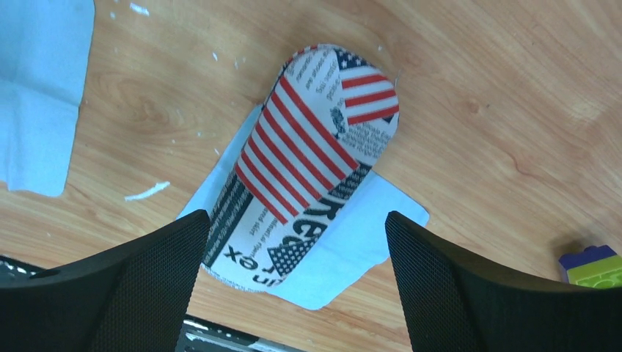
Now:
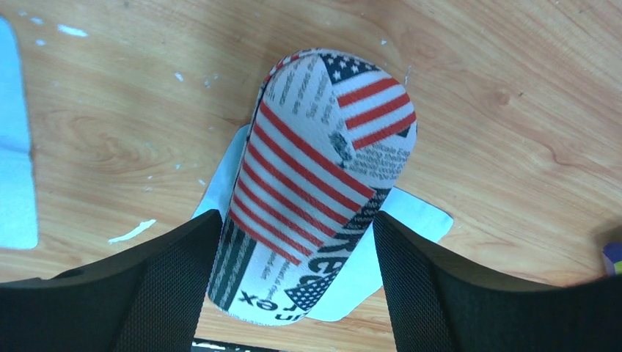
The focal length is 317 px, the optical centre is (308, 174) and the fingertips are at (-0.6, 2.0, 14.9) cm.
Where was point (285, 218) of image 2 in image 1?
[282, 177]
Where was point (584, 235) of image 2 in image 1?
[544, 246]
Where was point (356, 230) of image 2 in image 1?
[339, 199]
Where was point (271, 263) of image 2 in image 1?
[261, 220]
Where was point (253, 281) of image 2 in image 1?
[241, 236]
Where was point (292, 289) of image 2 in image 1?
[274, 248]
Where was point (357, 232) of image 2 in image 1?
[339, 201]
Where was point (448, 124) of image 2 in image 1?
[428, 124]
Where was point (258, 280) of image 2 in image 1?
[246, 235]
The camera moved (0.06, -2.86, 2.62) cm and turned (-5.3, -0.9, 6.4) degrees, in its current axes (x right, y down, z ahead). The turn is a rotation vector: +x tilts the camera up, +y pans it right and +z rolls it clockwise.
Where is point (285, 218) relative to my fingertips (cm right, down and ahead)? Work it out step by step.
In image 1: (282, 177)
Lens distortion: small
Corrected for the turn = (282, 177) rotated by (5.3, 0.9, -6.4) degrees = (286, 150)
Disparity in y = 150 - 218 = -68 px
Pixels from centre = 150 - 174 = -24 px
Depth = (focal length * move down - pixels from centre * move ahead) / disparity = (317 * (-2.86) - (-24) * 2.62) / (-68) = (-906.62 - (-62.88)) / (-68) = -843.74 / (-68) = 12.4 cm
Right of the camera = (x - centre x) * depth / focal length = (285 - 308) * 12.4 / 317 = -0.9 cm
Down from the camera = (y - centre y) * depth / focal length = (218 - 174) * 12.4 / 317 = 1.7 cm
From the fingertips = (right, down, depth) - fingertips = (-0.9, 1.7, 12.4) - (-0.6, 2.0, 14.9) = (-0.3, -0.3, -2.5) cm
Is that point where the fingertips would close? no
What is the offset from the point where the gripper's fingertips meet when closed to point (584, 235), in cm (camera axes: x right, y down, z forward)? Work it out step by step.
In image 1: (544, 246)
Lens distortion: small
Corrected for the turn = (544, 246) rotated by (5.3, 0.9, -6.4) degrees = (554, 190)
Disparity in y = 190 - 235 = -45 px
Pixels from centre = 190 - 174 = 16 px
Depth = (focal length * move down - pixels from centre * move ahead) / disparity = (317 * (-2.86) - 16 * 2.62) / (-45) = (-906.62 - 41.92) / (-45) = -948.54 / (-45) = 21.1 cm
Right of the camera ≈ 18.6 cm
Down from the camera ≈ 4.2 cm
From the fingertips = (right, down, depth) - fingertips = (18.6, 4.2, 21.1) - (-0.6, 2.0, 14.9) = (19.2, 2.2, 6.2) cm
Is that point where the fingertips would close? no
